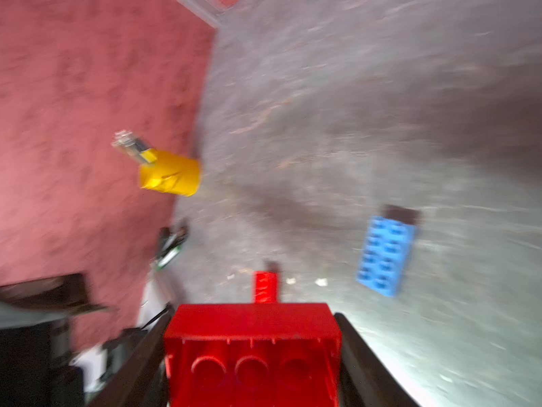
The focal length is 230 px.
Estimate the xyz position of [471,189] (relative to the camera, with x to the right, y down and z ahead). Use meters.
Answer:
(0.164, -0.011, 0.201)

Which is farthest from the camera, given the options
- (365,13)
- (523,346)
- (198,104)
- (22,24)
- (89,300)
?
(198,104)

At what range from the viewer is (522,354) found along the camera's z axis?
17.2 cm

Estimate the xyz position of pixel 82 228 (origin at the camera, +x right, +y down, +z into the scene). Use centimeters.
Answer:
(-51.0, 6.3, 57.5)

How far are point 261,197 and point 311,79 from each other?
185mm

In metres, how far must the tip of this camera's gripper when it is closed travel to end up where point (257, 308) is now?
0.008

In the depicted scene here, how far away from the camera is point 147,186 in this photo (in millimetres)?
504

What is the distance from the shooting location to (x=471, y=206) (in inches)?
7.89

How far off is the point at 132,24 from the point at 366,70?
0.584 meters

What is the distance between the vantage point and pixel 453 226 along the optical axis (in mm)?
207

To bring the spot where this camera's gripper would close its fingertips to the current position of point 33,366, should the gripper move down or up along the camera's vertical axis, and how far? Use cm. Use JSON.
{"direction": "down", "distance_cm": 5.7}

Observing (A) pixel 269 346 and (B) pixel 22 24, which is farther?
(B) pixel 22 24

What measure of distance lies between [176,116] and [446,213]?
26.43 inches

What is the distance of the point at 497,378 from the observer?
17.9 cm

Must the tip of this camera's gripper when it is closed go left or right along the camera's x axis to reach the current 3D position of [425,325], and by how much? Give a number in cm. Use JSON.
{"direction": "right", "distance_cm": 14.0}

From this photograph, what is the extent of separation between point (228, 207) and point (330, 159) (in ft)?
0.753

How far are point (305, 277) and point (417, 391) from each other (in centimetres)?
13.9

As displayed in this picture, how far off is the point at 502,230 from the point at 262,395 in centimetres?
20.9

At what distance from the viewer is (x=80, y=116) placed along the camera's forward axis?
513mm

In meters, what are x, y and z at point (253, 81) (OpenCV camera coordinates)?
(-0.037, -0.228, 0.452)

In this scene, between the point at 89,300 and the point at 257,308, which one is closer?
the point at 257,308

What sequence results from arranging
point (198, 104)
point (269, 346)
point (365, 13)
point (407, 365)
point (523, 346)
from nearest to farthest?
point (269, 346) → point (523, 346) → point (407, 365) → point (365, 13) → point (198, 104)

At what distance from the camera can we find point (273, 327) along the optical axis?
8.6cm

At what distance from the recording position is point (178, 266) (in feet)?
1.912

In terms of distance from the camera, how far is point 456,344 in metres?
0.196

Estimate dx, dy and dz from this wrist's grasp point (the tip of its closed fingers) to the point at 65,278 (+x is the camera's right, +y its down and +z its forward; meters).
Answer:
(-0.148, 0.004, 0.064)
